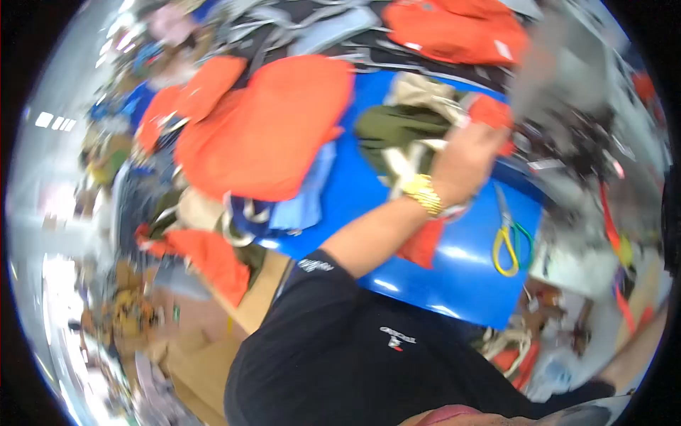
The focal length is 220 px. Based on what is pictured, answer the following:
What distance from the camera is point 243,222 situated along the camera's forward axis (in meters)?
0.492

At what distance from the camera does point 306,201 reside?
451 mm

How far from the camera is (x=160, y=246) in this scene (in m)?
0.613

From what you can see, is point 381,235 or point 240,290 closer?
point 381,235

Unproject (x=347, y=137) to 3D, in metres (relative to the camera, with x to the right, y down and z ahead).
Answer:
(0.004, -0.188, 0.464)

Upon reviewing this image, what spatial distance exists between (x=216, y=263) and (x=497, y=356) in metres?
1.175

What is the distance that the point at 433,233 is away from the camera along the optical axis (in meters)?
0.373

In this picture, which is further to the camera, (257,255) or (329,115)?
(257,255)

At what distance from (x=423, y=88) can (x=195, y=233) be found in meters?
0.790

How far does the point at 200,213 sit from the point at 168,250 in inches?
11.46

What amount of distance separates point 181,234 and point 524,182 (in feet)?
3.464

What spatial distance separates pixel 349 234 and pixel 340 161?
0.204 meters

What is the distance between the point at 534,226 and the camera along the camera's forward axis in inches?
14.46

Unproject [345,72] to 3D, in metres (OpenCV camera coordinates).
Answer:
(-0.002, -0.328, 0.402)

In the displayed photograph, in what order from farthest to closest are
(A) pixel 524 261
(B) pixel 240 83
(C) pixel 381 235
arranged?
(B) pixel 240 83, (A) pixel 524 261, (C) pixel 381 235

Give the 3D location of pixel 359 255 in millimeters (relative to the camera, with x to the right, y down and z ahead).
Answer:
(22, 52, 330)

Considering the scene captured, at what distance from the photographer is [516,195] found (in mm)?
369

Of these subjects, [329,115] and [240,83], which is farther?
[240,83]

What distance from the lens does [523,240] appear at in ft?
1.175

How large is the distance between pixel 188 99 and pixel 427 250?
1.027m

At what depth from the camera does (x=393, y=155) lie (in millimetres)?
412

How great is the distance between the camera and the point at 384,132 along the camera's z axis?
410 millimetres

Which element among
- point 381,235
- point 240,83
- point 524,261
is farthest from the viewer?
point 240,83
